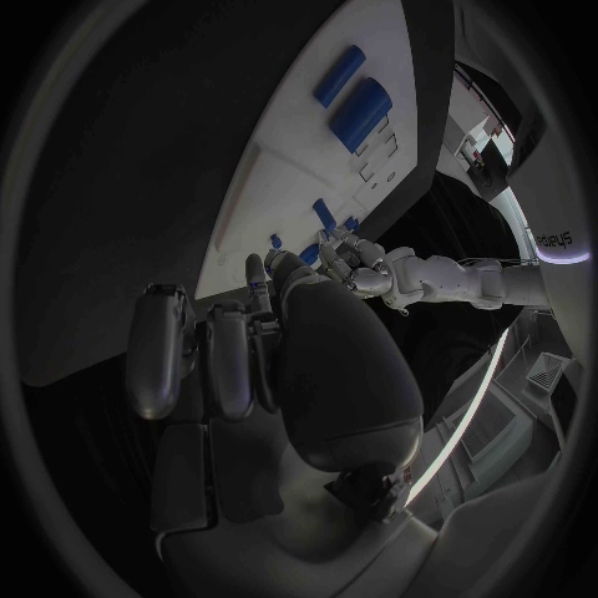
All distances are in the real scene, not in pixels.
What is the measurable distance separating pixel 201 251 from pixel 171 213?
0.06 meters

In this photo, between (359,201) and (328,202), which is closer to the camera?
(328,202)

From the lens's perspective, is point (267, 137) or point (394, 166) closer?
point (267, 137)

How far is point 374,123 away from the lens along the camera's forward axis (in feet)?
0.37

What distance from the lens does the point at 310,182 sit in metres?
0.17

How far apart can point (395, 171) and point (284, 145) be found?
0.28 meters

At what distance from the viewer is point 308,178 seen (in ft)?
0.55

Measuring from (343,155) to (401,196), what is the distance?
39.3 cm

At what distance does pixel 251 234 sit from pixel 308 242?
0.16 metres

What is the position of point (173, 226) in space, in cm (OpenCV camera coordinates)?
(-11.6, -5.5, 13.0)

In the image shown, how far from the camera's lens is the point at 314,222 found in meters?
0.26

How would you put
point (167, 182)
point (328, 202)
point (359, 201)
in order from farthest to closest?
point (359, 201)
point (328, 202)
point (167, 182)

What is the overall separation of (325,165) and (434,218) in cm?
134.8

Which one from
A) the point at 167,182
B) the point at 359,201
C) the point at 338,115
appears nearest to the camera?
the point at 167,182

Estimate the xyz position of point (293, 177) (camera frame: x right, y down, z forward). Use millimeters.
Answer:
(-2, -98, 154)

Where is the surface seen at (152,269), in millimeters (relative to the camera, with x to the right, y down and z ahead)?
(-159, -26, 146)

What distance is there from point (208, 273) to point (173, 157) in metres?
0.14

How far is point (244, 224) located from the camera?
0.17m

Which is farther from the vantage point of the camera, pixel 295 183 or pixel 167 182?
pixel 295 183

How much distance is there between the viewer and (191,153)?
0.09m

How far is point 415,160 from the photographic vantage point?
0.28m

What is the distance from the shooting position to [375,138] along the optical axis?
0.16m

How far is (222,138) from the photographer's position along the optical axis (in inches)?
3.88
